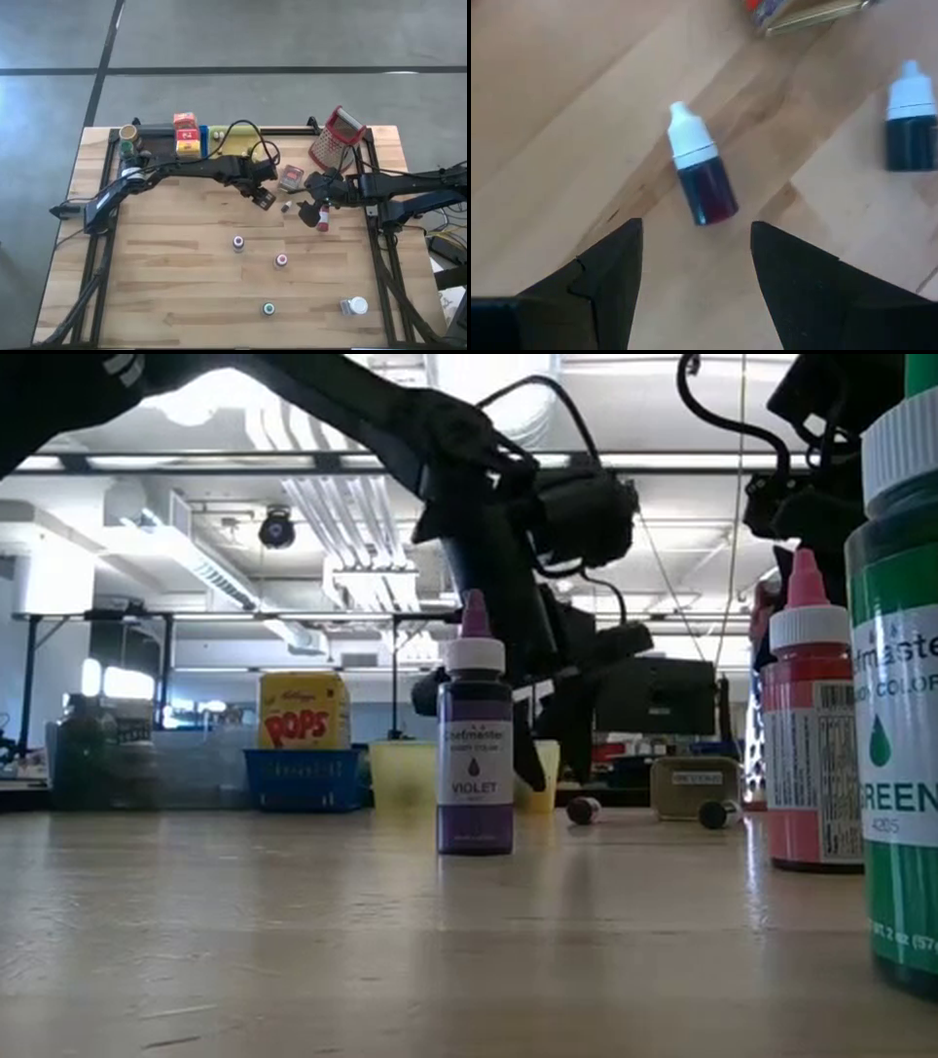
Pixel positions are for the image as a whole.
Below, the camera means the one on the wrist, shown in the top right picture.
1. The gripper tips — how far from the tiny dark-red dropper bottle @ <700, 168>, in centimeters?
2.5 cm
